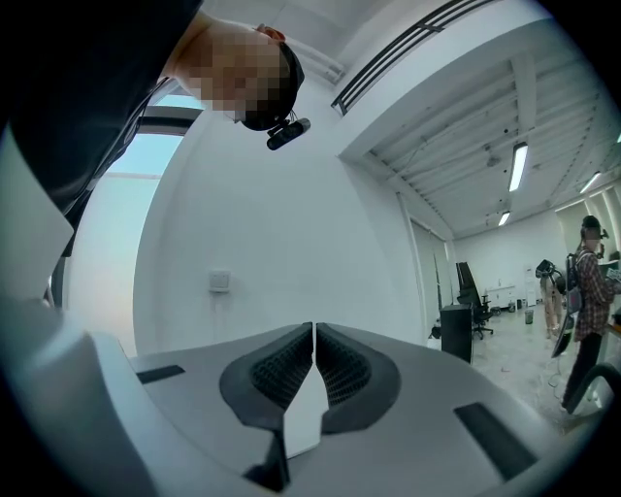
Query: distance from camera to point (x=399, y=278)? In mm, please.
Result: 1307 mm
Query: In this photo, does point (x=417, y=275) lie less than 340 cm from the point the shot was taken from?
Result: Yes
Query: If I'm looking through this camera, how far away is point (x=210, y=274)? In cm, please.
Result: 52.3 cm
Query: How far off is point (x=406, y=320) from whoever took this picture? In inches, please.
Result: 48.4 in
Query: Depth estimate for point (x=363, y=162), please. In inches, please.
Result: 53.4 in
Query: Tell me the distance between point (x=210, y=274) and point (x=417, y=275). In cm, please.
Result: 199.0 cm
